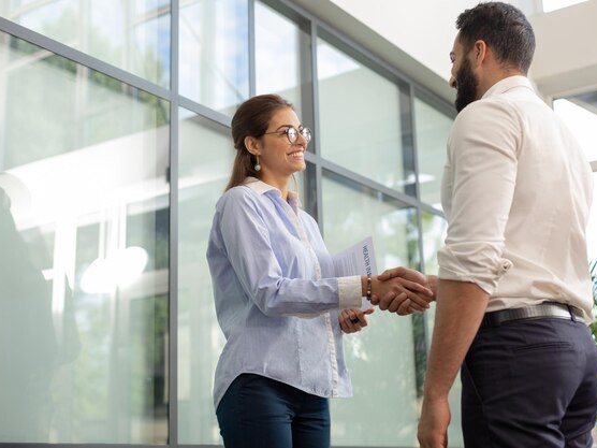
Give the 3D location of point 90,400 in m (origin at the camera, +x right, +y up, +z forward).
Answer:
(-0.74, -0.62, 2.86)

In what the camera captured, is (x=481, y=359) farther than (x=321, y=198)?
No

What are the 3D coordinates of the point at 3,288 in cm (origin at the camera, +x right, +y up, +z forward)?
(-97, -21, 264)

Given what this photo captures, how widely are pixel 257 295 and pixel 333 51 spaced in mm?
3207

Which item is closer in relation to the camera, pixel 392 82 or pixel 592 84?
pixel 392 82

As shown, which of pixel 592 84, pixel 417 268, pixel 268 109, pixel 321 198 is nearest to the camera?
pixel 268 109

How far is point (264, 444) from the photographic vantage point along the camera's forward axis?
5.68 ft

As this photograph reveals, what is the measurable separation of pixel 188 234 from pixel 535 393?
2.27 metres

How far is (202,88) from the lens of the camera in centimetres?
366

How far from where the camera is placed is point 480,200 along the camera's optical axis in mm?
1367

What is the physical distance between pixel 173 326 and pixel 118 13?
4.24 feet

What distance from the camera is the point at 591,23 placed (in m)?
6.34

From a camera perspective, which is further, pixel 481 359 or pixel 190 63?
pixel 190 63

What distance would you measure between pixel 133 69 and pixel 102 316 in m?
1.03

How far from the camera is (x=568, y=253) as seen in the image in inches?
57.1

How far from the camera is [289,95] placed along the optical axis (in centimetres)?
432

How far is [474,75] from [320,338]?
0.73 meters

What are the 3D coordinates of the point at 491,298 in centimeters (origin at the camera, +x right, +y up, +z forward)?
(34, -13, 141)

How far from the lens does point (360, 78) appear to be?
4994 mm

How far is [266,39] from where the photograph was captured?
166 inches

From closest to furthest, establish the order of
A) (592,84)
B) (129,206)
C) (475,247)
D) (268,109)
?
(475,247) → (268,109) → (129,206) → (592,84)

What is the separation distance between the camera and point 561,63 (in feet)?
21.2

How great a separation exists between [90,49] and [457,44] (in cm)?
186
